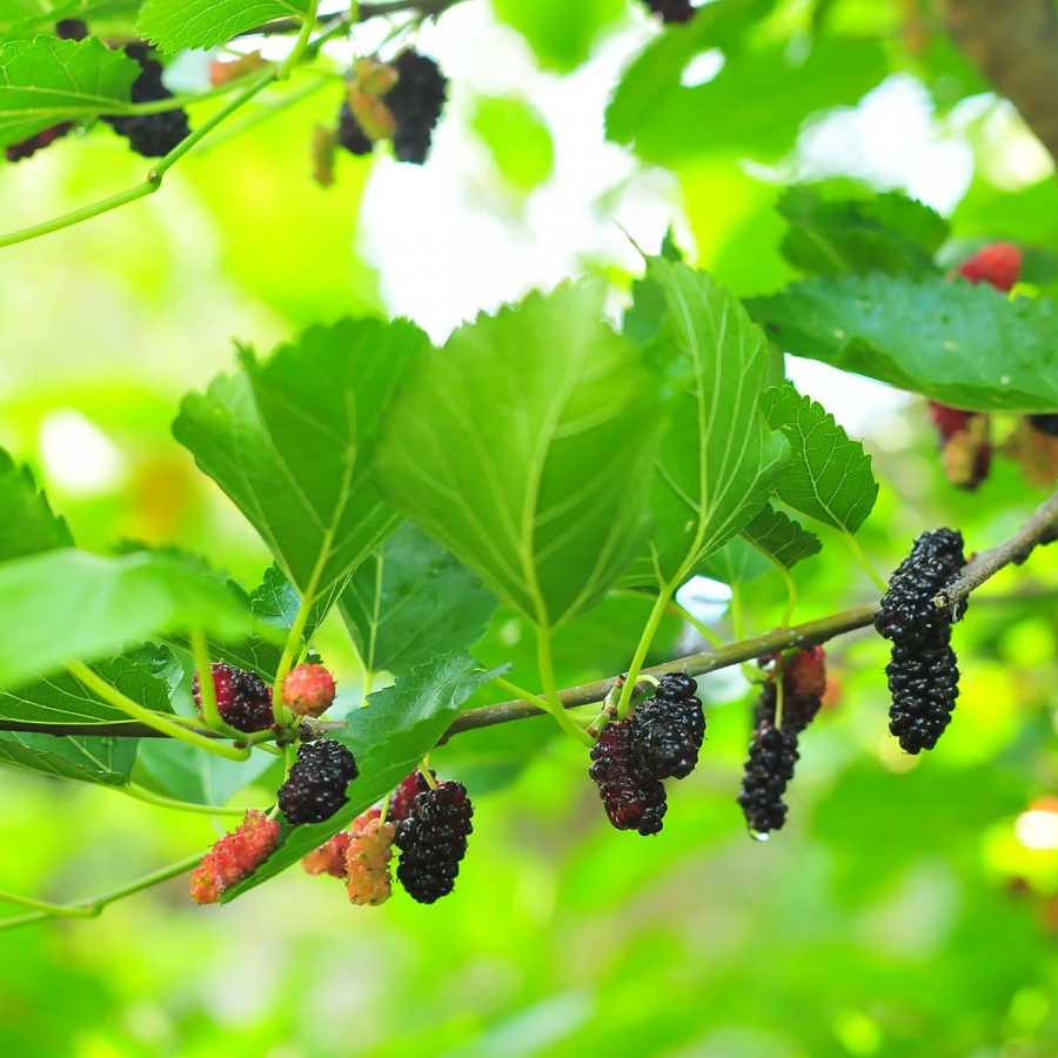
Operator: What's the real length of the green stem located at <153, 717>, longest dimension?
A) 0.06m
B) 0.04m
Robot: B
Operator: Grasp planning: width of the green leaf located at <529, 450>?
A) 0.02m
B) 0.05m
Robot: B
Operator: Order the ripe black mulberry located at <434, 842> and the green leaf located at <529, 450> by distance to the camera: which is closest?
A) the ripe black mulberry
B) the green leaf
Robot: B
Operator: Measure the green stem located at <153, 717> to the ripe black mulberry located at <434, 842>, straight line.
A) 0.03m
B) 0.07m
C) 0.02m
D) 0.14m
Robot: B
